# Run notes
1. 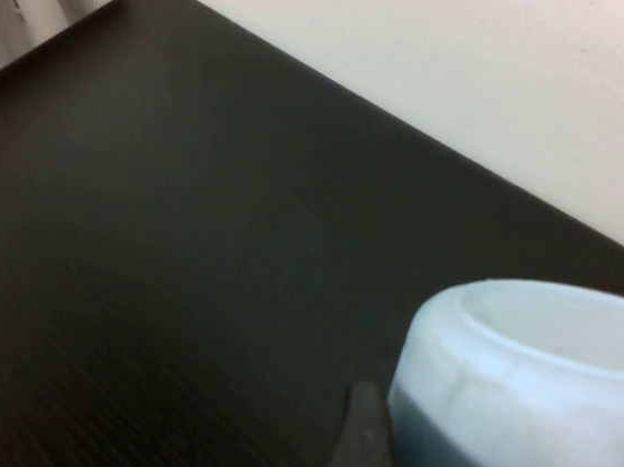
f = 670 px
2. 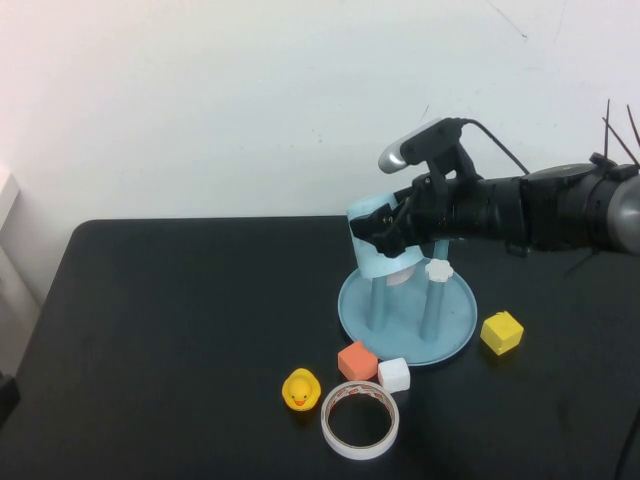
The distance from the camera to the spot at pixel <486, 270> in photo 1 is 0.361 m.
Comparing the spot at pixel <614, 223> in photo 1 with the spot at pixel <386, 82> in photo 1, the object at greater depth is the spot at pixel <386, 82> in photo 1.
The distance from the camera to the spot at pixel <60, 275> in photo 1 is 0.380 m.
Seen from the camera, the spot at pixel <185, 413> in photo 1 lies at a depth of 0.328 m.
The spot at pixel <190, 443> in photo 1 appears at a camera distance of 0.319 m.
